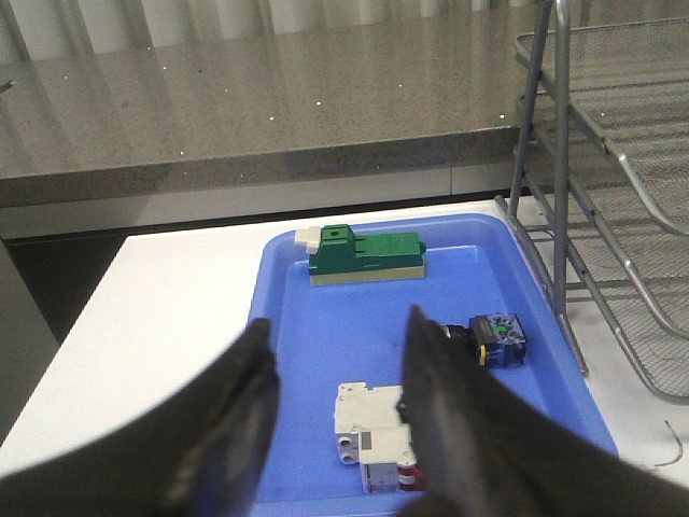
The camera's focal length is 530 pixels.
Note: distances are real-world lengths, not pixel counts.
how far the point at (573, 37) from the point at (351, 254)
33.2 centimetres
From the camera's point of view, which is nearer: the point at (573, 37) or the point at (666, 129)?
the point at (666, 129)
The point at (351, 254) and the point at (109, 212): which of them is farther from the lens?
the point at (109, 212)
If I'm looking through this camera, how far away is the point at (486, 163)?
63.0 centimetres
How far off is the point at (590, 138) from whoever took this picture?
36.7 centimetres
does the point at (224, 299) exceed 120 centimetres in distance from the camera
no
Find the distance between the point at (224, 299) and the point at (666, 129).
42.6 centimetres
